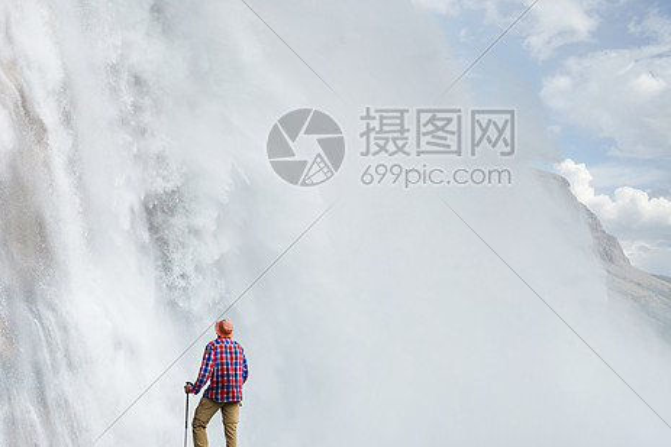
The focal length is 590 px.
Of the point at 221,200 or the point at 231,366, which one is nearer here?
the point at 231,366

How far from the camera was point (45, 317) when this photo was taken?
1903cm

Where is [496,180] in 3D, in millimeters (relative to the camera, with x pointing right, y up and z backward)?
(15791, 4409, -55879)

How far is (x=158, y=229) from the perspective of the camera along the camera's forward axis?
27.4m

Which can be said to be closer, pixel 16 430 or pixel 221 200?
pixel 16 430

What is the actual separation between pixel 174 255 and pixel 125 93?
25.9 ft

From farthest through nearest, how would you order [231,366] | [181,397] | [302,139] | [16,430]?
[302,139] > [181,397] > [16,430] > [231,366]

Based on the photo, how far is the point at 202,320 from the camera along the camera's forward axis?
1110 inches

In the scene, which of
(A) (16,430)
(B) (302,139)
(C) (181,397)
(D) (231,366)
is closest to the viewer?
(D) (231,366)

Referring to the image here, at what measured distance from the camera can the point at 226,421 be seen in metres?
10.4

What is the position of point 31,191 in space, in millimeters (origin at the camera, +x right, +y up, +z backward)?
(-9609, 1173, -19789)

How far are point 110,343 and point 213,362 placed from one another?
13608 millimetres

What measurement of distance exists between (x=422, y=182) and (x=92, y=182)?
28.4m

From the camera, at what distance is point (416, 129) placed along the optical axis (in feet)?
142

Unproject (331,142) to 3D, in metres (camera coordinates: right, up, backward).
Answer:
(-0.18, 5.79, -40.45)

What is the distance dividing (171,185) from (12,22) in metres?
10.1

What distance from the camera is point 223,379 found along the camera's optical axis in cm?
1030

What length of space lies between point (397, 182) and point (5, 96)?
29.5 meters

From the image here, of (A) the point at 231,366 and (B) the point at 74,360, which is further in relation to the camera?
(B) the point at 74,360

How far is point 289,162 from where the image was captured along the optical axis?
115ft

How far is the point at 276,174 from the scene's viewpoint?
33.8 m

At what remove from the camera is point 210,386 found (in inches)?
409

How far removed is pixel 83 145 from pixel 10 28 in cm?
498
